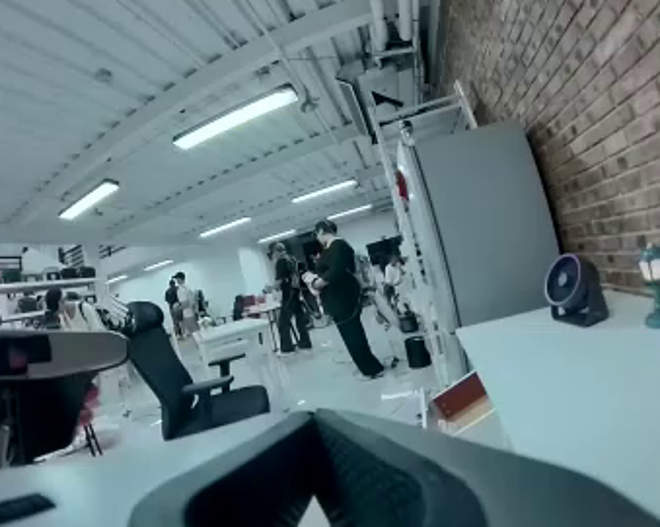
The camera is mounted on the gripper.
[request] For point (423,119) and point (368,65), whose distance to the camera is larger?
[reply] Point (368,65).
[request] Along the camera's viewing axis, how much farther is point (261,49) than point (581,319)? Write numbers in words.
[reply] Four feet.
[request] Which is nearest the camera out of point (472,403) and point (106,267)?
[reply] Point (472,403).
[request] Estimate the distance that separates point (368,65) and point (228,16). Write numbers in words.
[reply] Four feet.
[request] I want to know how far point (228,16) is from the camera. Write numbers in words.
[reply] Five feet.
